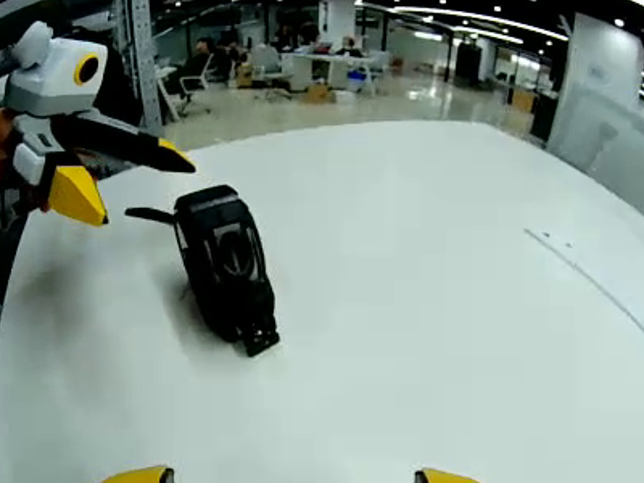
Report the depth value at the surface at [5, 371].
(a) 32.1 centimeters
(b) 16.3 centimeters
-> (b)
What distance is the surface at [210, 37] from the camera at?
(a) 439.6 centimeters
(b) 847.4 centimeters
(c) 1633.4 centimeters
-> (a)
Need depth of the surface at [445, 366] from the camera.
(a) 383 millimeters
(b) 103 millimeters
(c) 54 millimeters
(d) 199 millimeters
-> (d)
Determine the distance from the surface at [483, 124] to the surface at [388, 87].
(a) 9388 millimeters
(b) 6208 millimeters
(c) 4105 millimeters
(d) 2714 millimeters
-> (c)
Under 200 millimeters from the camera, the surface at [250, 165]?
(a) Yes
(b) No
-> (b)
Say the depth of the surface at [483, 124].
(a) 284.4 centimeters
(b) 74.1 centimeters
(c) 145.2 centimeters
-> (b)
